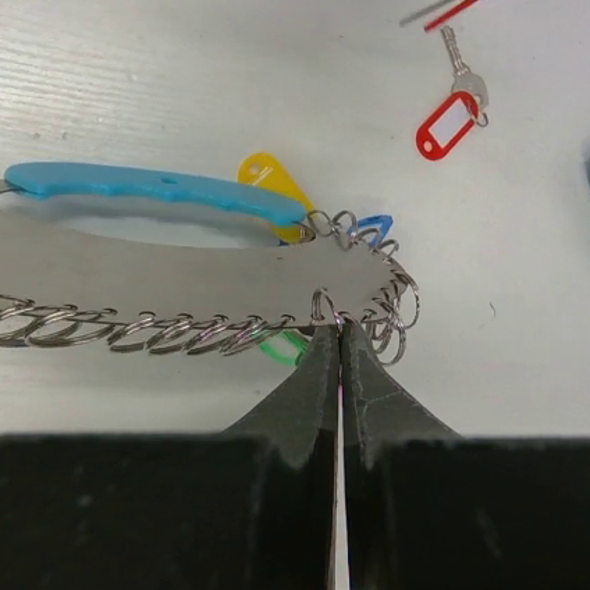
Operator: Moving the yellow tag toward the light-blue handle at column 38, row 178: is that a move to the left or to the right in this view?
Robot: Left.
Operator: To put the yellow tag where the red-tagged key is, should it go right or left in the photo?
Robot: Right.
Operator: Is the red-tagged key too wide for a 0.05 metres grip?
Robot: Nope.
